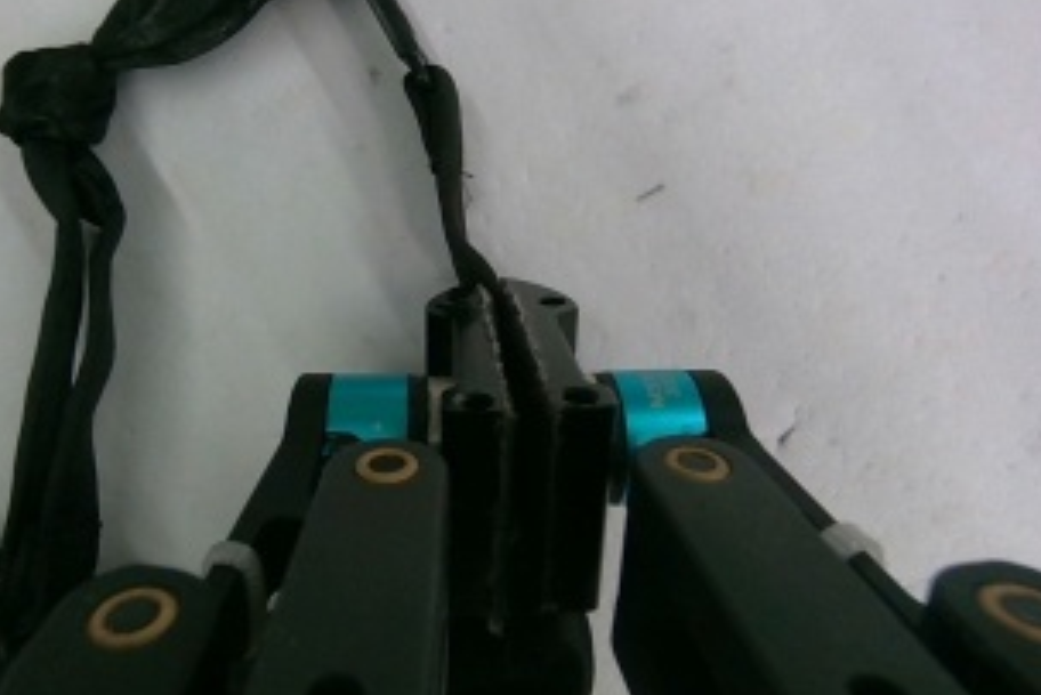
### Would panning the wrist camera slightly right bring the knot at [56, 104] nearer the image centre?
No.

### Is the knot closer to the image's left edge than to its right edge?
Yes.

